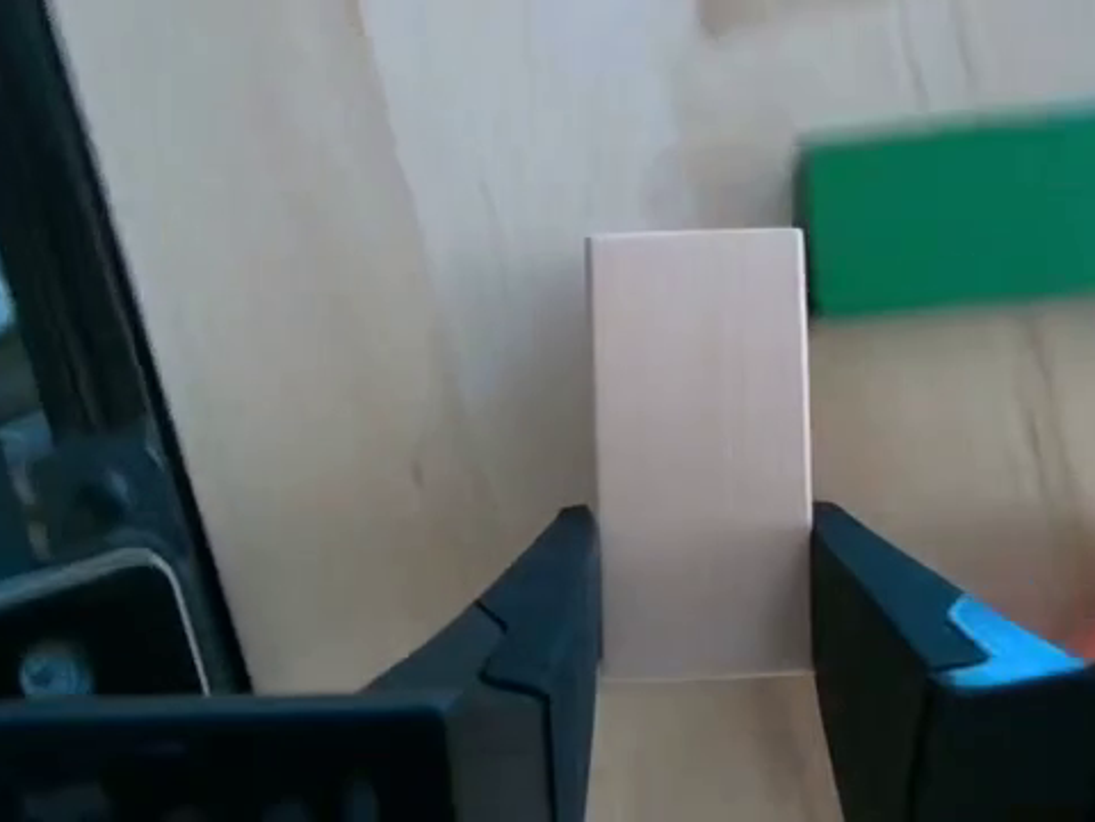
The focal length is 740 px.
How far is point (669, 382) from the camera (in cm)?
9.7
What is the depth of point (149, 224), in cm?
12.1
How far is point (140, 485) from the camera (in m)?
0.121
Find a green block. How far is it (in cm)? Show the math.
Position in the image: (1023, 206)
Opposite edges: (1064, 113), (1084, 290)
Size in the image = √((1084 − 1064)² + (290 − 113)²) = 178 px
Actual size ≈ 2.3 cm
Depth = focal length × actual size ÷ size in the image = 740 × 2.3 ÷ 178 = 9.6 cm
